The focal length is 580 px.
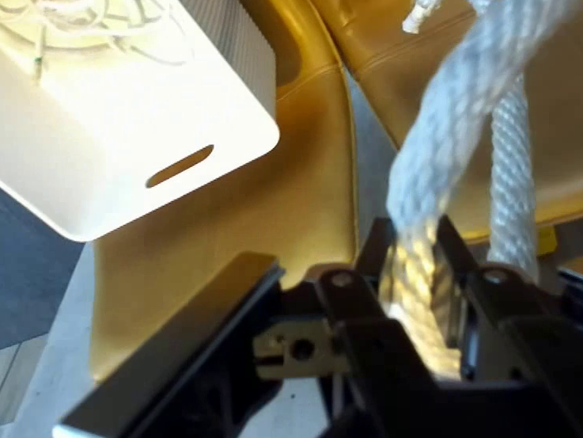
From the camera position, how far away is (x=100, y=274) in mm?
758

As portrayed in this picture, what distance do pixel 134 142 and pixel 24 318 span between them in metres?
1.574

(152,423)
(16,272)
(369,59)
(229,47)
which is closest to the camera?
(152,423)

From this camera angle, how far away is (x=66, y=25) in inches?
24.90

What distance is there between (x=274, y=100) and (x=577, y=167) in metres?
0.281

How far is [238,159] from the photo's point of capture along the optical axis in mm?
568

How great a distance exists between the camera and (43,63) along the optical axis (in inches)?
26.28

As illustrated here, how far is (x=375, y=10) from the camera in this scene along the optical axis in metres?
0.623

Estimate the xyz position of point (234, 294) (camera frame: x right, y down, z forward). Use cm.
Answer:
(-1.2, 1.6, 12.4)

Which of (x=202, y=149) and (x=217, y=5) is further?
(x=202, y=149)

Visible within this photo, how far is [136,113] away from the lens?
2.313 ft

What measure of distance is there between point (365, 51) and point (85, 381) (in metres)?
0.646

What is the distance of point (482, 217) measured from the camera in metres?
0.476

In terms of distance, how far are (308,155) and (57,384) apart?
0.614m

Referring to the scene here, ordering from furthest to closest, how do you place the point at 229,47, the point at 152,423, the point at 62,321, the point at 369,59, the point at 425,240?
the point at 62,321
the point at 369,59
the point at 229,47
the point at 425,240
the point at 152,423

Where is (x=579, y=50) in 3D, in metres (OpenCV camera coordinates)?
(0.265, -0.155, 0.520)

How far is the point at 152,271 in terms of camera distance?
27.11 inches

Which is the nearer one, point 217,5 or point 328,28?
point 217,5

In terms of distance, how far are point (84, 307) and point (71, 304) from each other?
0.137ft

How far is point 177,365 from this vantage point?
3.96 inches

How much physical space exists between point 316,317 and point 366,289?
0.043 ft

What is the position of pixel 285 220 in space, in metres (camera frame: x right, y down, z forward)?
(-0.006, 0.001, 0.583)

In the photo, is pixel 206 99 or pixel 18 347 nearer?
pixel 206 99
